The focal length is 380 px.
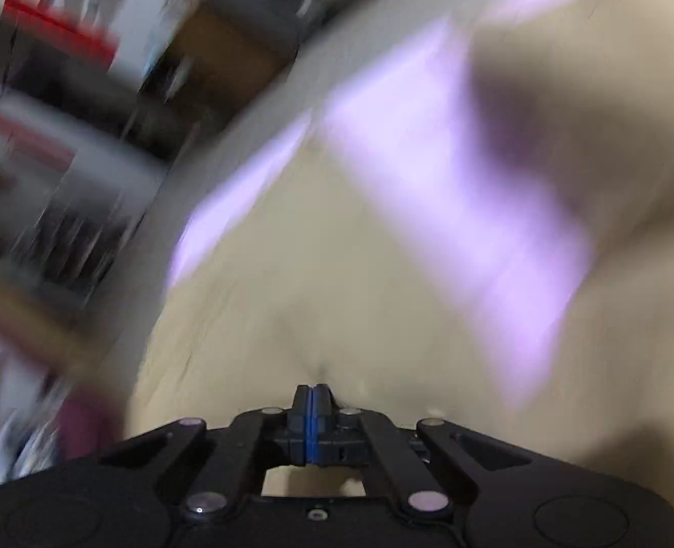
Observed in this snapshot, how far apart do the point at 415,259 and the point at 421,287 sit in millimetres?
15

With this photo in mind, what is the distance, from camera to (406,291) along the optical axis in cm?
15.3

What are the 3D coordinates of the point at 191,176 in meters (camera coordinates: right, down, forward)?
(-0.935, -0.647, 2.273)

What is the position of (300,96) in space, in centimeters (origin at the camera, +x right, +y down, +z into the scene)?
(-14.1, -74.1, 144.4)

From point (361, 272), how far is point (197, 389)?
0.488ft

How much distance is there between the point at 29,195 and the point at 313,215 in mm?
4306

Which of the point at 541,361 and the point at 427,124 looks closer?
the point at 541,361

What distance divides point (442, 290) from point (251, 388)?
11.8 cm

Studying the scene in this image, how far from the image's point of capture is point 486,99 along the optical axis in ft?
0.529

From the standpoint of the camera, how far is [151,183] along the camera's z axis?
308.8 centimetres

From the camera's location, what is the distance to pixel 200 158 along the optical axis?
232.3 cm

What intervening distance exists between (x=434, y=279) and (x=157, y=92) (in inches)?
92.47

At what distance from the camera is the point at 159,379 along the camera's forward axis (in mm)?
301

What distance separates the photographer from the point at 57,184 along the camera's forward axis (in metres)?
2.874

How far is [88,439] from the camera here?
30.1 centimetres

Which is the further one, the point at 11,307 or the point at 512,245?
the point at 11,307

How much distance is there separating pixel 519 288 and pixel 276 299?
0.459 ft

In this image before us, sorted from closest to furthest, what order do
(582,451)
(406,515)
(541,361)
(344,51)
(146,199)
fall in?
(406,515) < (582,451) < (541,361) < (344,51) < (146,199)

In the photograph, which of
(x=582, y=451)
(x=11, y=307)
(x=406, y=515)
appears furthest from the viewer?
(x=11, y=307)

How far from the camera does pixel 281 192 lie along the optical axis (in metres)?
0.273

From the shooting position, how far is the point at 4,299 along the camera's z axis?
263mm

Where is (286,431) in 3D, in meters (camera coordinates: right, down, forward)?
(-0.013, 0.042, 0.094)

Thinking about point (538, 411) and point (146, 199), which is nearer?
point (538, 411)
